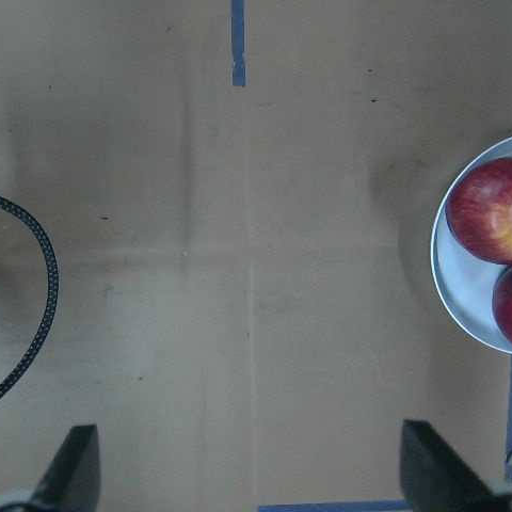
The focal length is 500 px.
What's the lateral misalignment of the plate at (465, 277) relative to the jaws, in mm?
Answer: Right: 200 mm
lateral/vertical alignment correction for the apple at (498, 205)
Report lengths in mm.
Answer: Right: 187 mm, then up: 75 mm
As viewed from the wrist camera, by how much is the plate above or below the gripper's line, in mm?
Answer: Up: 14 mm
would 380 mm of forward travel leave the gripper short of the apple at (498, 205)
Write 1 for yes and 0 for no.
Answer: 0
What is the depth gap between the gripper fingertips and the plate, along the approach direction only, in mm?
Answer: 259 mm
